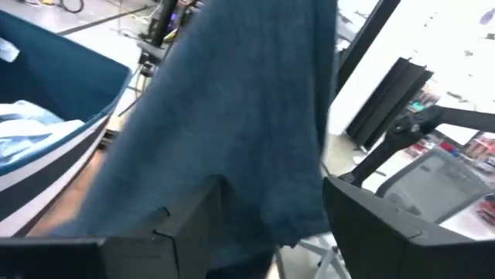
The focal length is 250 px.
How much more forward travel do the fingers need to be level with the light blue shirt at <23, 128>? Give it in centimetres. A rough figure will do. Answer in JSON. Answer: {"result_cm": 25}
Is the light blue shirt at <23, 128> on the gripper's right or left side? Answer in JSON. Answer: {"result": "left"}
